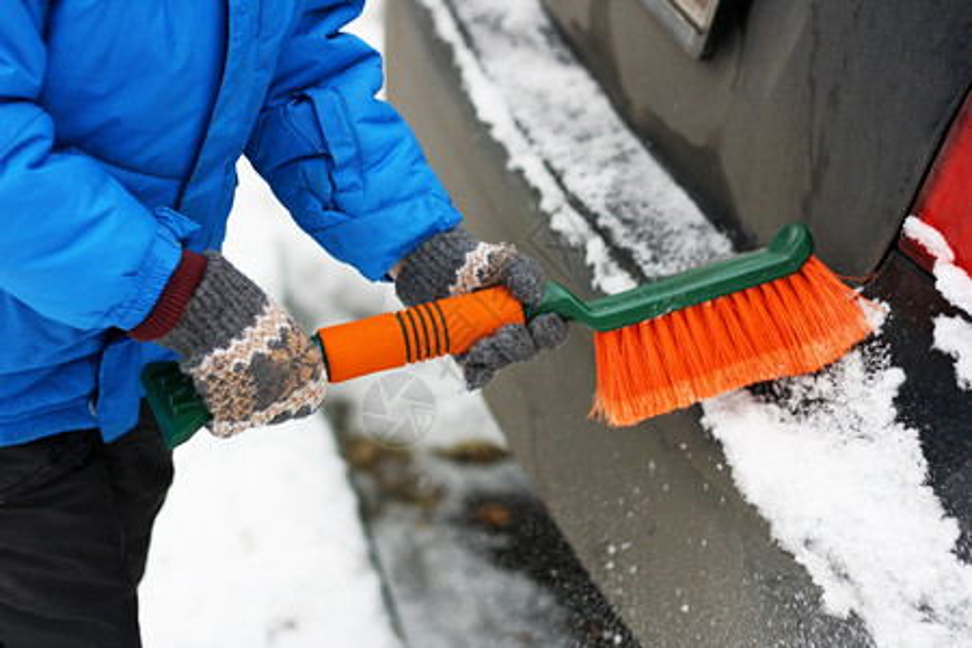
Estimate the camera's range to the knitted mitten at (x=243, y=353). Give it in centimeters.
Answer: ~107.6cm.
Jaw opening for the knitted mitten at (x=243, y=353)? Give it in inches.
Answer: ~3.2in.
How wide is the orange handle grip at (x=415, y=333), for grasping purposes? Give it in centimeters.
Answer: ~3.8cm.
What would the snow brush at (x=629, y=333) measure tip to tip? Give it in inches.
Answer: ~21.2in.
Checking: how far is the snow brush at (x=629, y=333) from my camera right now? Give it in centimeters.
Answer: ~120.9cm.
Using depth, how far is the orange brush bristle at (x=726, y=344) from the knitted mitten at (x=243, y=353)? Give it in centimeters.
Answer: ~36.6cm.
